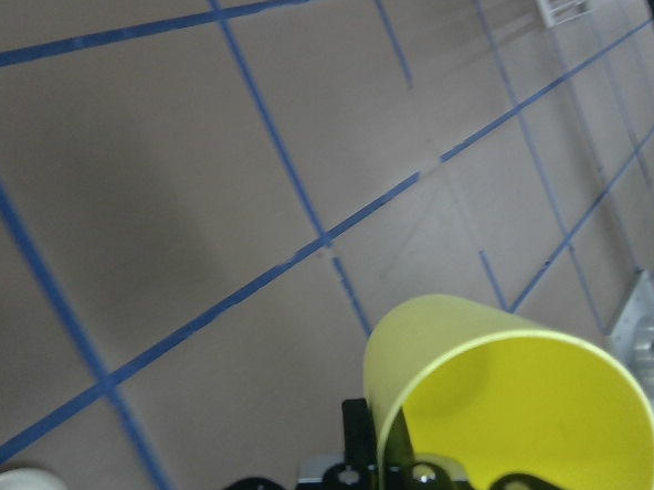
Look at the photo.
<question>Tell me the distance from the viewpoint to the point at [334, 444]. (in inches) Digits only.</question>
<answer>19.8</answer>
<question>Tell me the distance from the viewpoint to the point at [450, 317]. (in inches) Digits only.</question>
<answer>6.2</answer>
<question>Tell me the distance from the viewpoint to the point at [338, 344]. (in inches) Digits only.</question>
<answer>20.8</answer>
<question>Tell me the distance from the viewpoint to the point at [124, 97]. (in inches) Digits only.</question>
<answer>16.7</answer>
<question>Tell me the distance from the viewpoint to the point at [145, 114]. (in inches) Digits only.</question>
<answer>17.1</answer>
